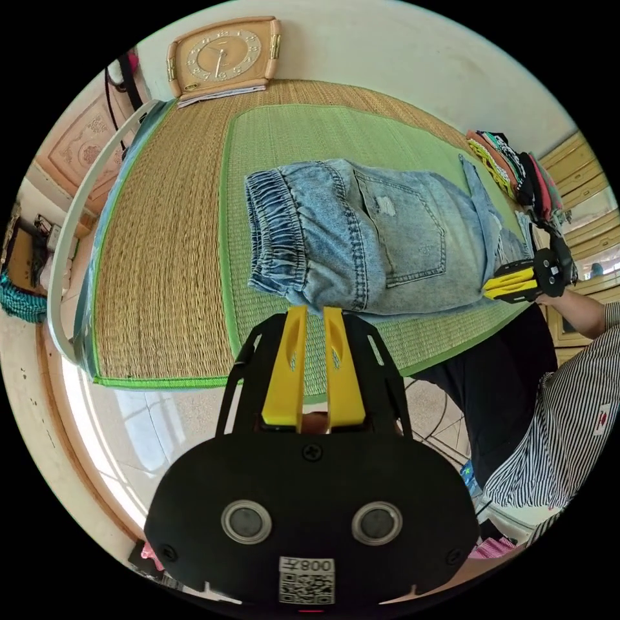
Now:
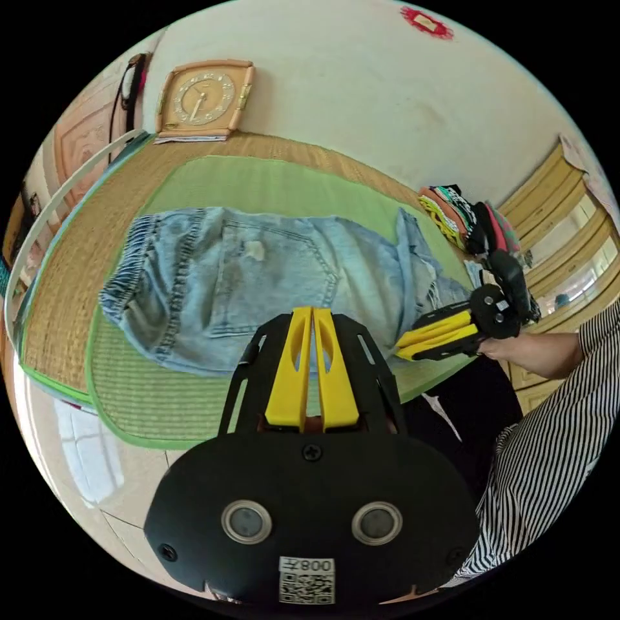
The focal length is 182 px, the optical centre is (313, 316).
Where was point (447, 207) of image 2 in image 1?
[497, 155]
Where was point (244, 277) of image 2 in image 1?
[387, 231]
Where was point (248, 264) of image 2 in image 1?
[386, 219]
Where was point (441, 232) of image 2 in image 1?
[494, 180]
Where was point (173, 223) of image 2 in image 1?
[306, 175]
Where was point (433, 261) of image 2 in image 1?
[495, 212]
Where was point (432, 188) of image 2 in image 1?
[479, 133]
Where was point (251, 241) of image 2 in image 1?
[380, 197]
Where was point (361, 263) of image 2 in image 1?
[457, 217]
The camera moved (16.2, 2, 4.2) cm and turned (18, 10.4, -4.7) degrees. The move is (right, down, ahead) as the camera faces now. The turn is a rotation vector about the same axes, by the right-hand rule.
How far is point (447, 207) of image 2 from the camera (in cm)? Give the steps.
Match in image 1: (497, 155)
Lens distortion: too large to triangulate
Estimated depth ≈ 69.3 cm
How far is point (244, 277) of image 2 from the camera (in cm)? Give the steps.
Match in image 1: (387, 231)
Lens distortion: too large to triangulate
Estimated depth ≈ 23.8 cm
